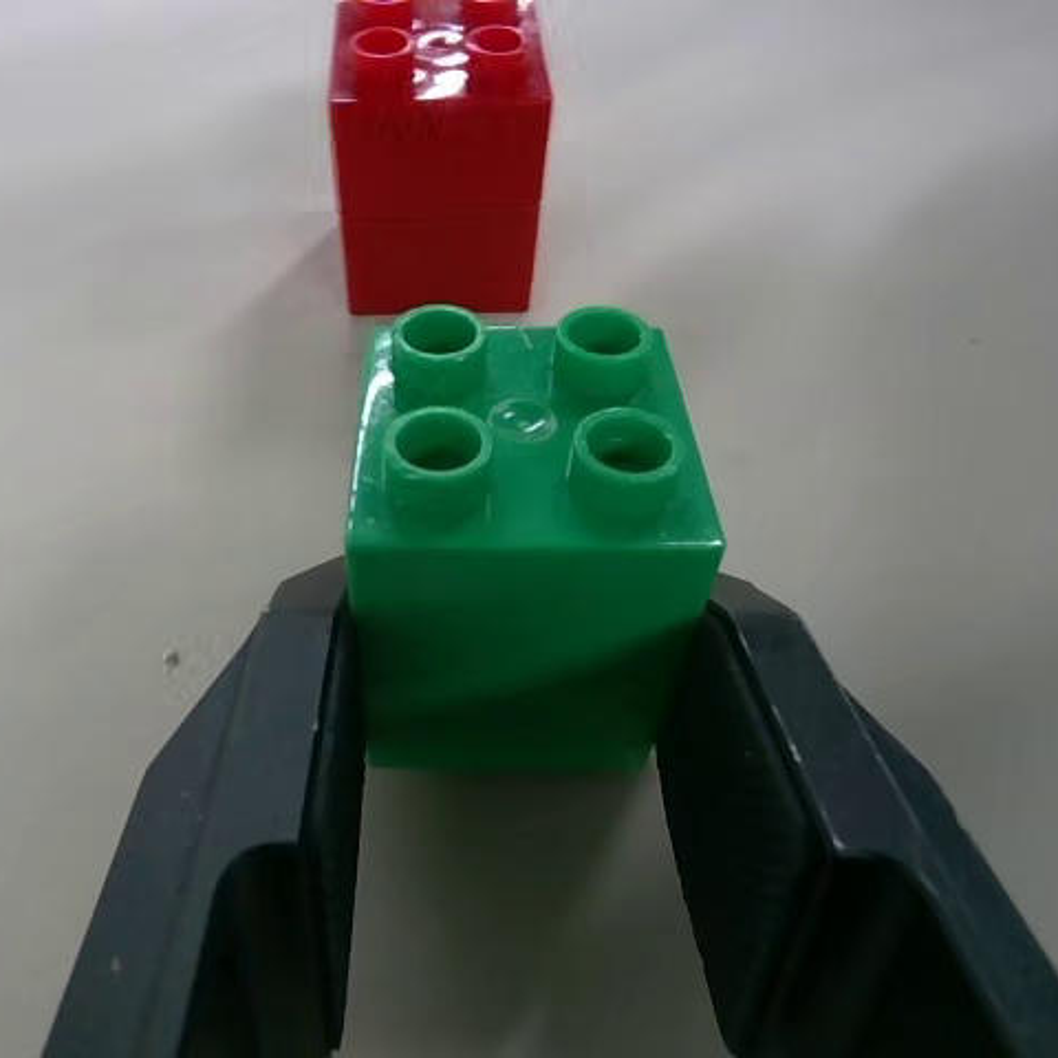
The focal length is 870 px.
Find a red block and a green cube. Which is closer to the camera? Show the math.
Red block: pixel (472, 263), depth ≈ 14.9 cm
Green cube: pixel (536, 541), depth ≈ 7.6 cm
Depths: 7.6 < 14.9
Answer: green cube
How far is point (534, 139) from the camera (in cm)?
13.0
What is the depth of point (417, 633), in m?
0.08
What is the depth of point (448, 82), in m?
0.13
